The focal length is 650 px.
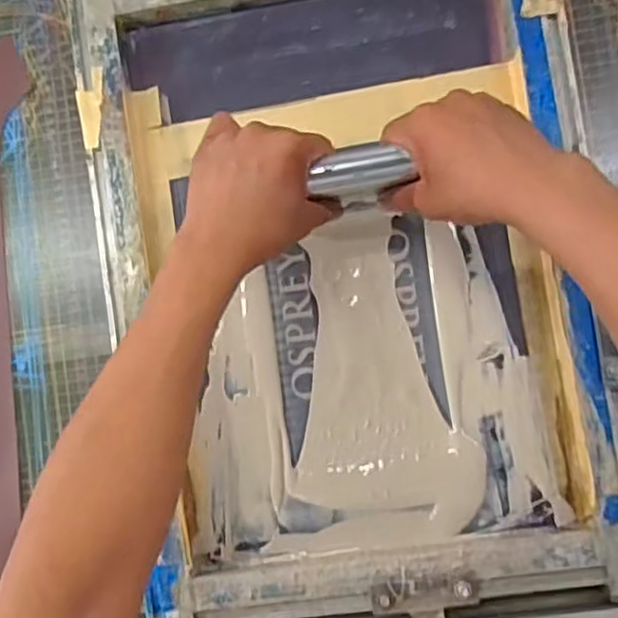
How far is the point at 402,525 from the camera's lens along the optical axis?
50.9cm

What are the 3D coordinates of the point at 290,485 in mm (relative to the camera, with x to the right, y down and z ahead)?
(-16, 144, 520)

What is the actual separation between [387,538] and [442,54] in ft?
1.285

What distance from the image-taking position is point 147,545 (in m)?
0.327

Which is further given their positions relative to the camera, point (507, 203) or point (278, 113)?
point (278, 113)

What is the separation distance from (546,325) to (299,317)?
0.645 feet

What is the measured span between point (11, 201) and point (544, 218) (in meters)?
0.429

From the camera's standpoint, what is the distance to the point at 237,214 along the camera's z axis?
0.392m

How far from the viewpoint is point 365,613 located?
1.584 ft

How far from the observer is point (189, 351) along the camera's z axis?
1.187 feet

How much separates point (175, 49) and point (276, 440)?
33.9cm

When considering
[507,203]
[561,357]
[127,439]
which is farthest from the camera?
[561,357]

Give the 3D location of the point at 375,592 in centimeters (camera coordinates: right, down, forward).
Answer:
(5.0, 21.6, 48.5)

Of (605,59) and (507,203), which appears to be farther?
(605,59)

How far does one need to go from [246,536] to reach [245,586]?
40 mm

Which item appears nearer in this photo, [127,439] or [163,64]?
[127,439]

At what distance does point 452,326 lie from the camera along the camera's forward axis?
527mm

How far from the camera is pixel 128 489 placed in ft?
1.058

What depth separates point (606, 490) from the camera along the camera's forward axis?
1.594 feet

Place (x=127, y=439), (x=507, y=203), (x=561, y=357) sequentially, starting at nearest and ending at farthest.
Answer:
(x=127, y=439), (x=507, y=203), (x=561, y=357)

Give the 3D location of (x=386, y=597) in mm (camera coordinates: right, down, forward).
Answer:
(59, 218, 482)

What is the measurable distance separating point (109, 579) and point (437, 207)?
0.288 m

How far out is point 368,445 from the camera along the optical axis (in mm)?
519
